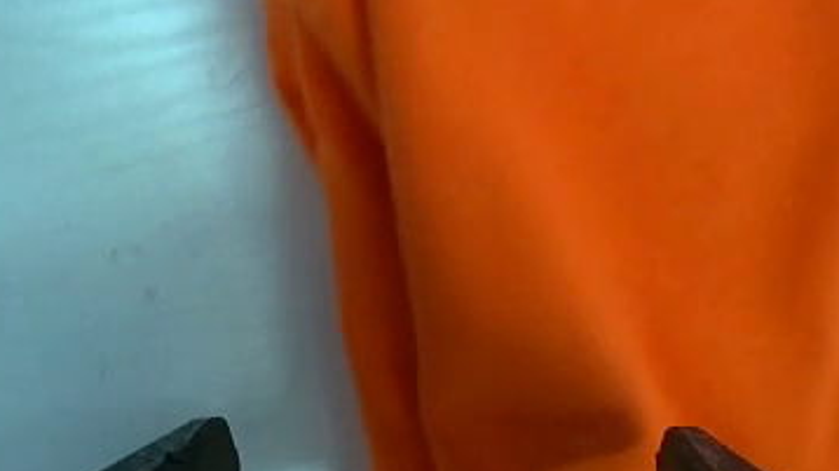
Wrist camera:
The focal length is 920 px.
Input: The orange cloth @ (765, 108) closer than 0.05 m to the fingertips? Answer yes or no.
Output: No
